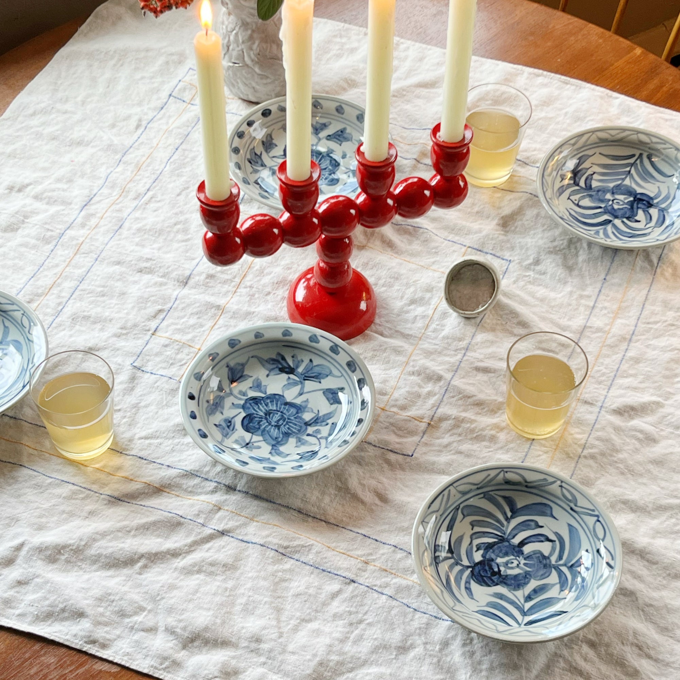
the red wooden candelabra overall length: 23.5 centimetres.
depth of the red wooden candelabra: 115.0 centimetres.
the drinking glass @ (542, 382) z-depth: 119.7 centimetres.
the drinking glass @ (542, 382) - width: 6.6 centimetres.
the clear glass tumbler @ (76, 402) width estimate: 6.9 centimetres.
depth to the blue and white porcelain dish @ (516, 553): 110.0 centimetres.
the clear glass tumbler @ (76, 402) distance to camera: 118.0 centimetres.
